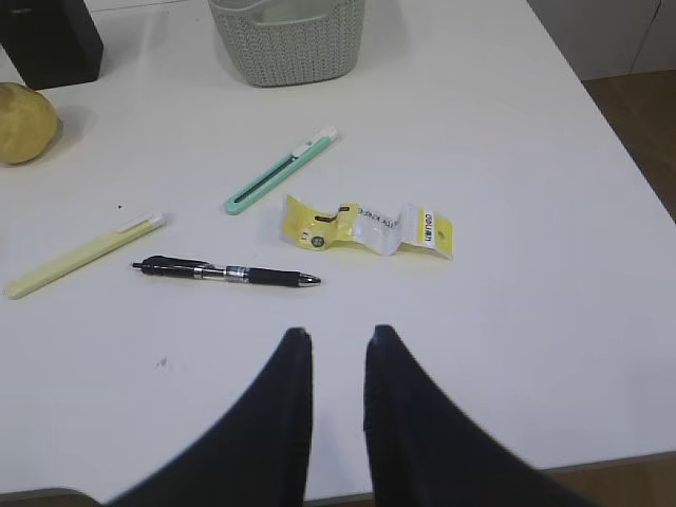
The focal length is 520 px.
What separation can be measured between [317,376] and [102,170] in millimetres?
286

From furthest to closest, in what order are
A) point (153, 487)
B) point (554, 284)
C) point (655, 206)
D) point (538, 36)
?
1. point (538, 36)
2. point (655, 206)
3. point (554, 284)
4. point (153, 487)

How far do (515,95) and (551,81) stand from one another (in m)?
0.041

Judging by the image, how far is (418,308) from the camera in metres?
0.368

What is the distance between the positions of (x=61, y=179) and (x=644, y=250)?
489 millimetres

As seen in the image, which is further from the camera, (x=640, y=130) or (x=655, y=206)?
(x=640, y=130)

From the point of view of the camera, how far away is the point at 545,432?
0.312 metres

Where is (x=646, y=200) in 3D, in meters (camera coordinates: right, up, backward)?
(0.242, 0.027, -0.412)

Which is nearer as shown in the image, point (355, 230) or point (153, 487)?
point (153, 487)

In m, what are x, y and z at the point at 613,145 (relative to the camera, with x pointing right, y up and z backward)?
(0.236, 0.077, -0.451)

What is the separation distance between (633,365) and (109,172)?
0.444m

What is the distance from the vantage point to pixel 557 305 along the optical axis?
1.191 feet

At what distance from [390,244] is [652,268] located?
0.188m

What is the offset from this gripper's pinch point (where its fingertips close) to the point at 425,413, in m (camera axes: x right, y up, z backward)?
(0.014, -0.003, 0.040)

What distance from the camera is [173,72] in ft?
1.861

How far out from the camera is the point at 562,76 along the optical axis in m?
0.513

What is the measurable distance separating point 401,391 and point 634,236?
372 millimetres

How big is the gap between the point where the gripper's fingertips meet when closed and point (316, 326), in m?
0.247

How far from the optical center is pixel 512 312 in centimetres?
36.2

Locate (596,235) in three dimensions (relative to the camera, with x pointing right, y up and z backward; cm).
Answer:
(19.5, -0.1, -39.6)

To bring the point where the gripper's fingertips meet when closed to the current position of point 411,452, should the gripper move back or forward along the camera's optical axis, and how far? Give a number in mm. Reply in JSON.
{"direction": "back", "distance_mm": 50}

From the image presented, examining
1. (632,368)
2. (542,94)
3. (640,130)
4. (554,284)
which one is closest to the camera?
(632,368)

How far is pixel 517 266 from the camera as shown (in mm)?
384

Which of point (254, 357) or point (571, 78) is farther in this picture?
point (571, 78)

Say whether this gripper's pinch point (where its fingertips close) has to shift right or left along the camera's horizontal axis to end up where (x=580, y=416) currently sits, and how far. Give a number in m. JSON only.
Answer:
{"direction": "right", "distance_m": 0.147}

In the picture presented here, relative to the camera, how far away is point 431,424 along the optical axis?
0.256 feet

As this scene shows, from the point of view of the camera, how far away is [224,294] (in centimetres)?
38.6
